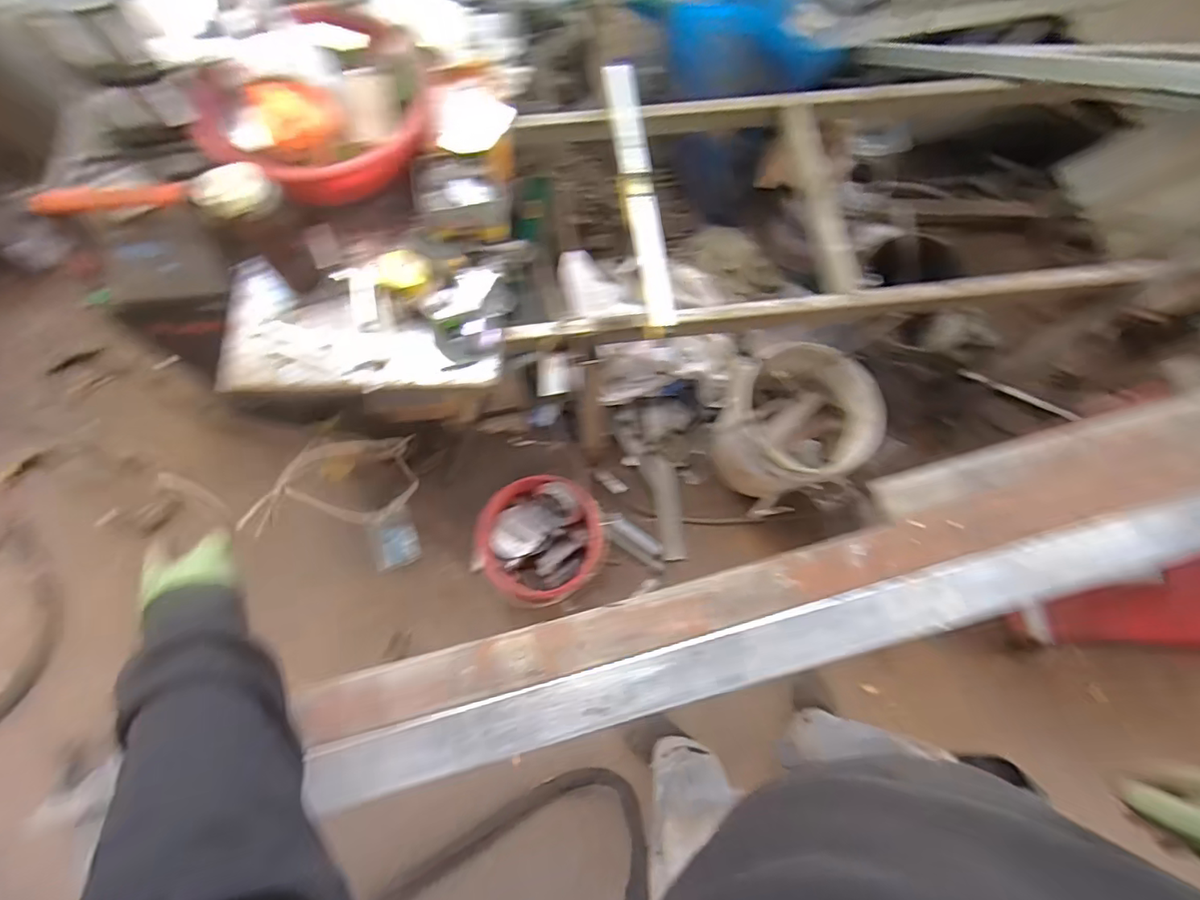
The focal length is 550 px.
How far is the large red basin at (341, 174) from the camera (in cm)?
88.5
